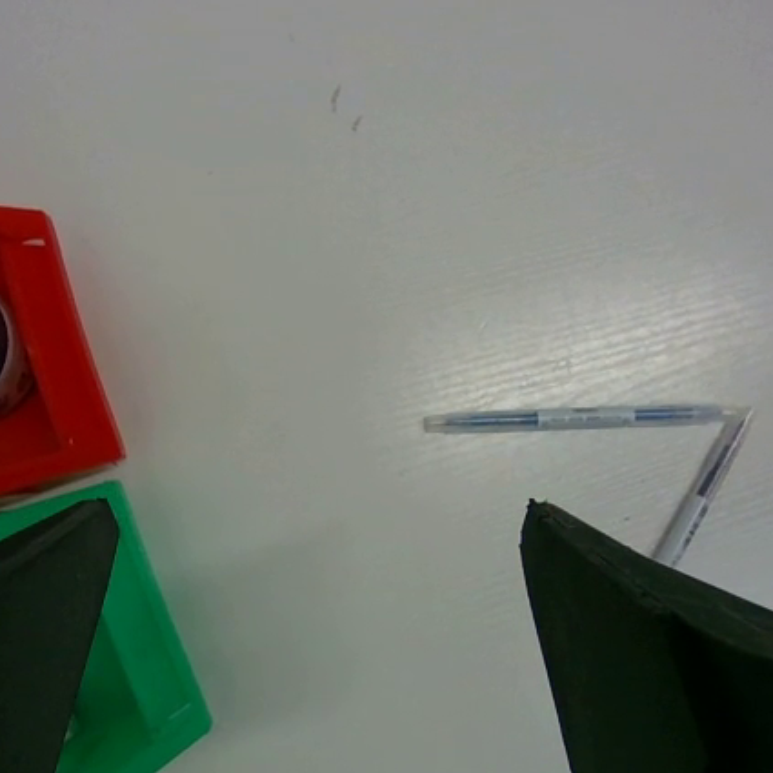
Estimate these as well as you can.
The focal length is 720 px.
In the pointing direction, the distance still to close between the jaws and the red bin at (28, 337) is 144 mm.
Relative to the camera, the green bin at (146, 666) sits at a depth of 301 mm.
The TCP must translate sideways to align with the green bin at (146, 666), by 76 mm left.
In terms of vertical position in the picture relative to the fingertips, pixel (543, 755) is further down.
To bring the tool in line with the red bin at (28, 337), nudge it left.
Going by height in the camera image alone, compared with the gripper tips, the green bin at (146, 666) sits lower.
